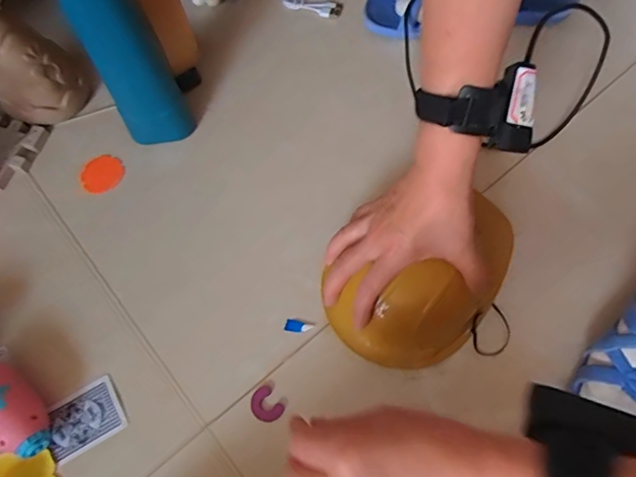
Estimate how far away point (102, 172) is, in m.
0.592
